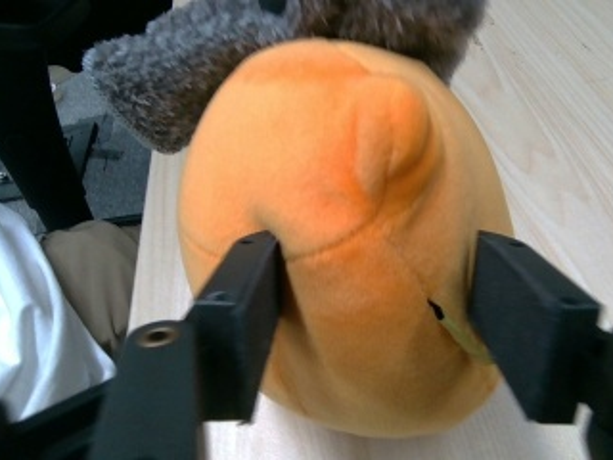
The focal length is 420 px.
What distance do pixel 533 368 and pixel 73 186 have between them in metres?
0.53

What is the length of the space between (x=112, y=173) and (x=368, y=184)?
1.34 m

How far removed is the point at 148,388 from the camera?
0.06 meters

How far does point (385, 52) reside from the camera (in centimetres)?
12.7

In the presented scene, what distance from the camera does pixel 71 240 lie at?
34.3 cm

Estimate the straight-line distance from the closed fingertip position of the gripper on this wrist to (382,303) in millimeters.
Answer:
26

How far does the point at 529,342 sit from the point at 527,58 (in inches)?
12.70

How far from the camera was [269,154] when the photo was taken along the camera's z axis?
112mm

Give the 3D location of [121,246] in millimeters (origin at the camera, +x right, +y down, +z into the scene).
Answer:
(-147, 13, 343)

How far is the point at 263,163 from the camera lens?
0.11 m

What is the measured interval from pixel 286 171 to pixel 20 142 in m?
0.44

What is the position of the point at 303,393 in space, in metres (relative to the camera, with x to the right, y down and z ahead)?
(-0.001, 0.042, 0.107)

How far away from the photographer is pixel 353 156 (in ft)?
0.30

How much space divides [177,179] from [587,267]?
0.24 m

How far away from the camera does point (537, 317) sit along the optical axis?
2.75 inches

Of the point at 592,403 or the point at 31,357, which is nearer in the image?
the point at 592,403

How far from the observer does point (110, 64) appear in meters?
0.15

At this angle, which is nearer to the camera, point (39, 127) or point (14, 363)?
point (14, 363)

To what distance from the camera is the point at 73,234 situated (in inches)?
13.76

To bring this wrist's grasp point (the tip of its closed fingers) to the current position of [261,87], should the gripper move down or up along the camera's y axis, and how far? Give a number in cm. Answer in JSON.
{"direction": "up", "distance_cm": 4.7}

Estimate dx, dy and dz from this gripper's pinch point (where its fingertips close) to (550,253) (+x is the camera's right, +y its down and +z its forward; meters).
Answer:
(0.113, 0.006, 0.100)

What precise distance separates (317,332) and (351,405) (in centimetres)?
2.1

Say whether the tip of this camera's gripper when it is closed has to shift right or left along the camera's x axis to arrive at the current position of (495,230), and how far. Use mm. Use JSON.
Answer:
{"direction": "right", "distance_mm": 38}

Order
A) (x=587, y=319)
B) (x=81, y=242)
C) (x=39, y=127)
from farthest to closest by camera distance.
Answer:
(x=39, y=127) > (x=81, y=242) > (x=587, y=319)

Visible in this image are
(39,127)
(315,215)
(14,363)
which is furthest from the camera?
(39,127)

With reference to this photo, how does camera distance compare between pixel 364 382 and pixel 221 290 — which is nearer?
pixel 221 290

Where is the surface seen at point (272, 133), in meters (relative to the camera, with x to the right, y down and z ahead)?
(-0.009, -0.026, 0.113)
